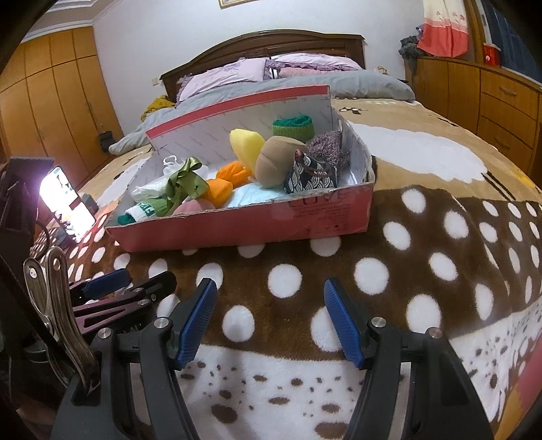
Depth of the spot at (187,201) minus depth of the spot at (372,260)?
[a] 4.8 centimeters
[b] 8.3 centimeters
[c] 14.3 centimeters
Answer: a
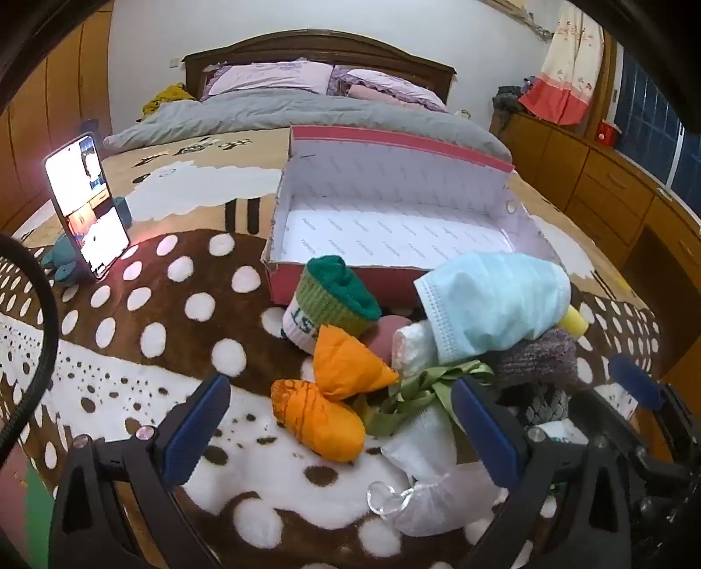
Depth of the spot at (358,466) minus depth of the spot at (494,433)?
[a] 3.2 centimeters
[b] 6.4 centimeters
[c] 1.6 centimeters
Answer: b
